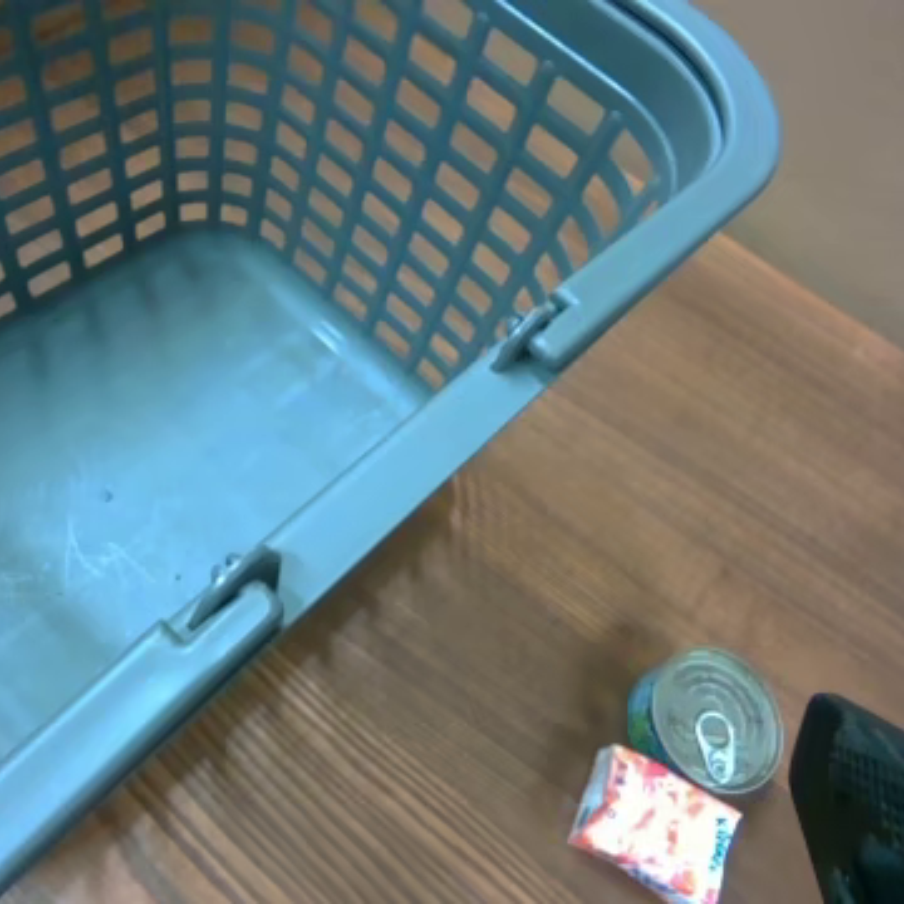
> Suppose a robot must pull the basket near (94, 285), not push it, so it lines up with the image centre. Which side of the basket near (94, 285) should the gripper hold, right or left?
Right.
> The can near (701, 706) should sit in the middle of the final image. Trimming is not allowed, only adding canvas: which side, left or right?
Right.
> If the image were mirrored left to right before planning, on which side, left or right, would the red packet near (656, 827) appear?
Left.
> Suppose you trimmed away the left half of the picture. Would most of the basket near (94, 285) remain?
No.
